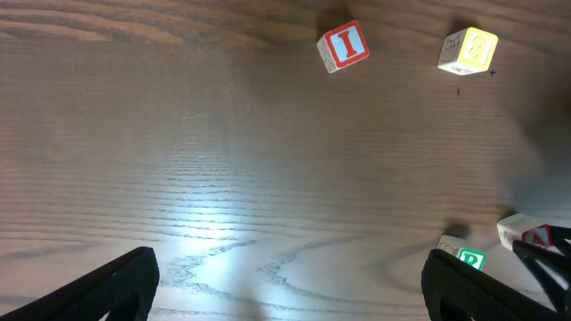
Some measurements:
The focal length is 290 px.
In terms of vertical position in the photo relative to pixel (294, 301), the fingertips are further up.
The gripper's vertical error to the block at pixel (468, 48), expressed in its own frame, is 0.051 m up.
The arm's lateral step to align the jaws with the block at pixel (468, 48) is 0.153 m to the right.
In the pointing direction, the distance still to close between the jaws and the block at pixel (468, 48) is 0.190 m.
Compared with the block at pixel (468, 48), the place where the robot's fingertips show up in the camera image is lower.
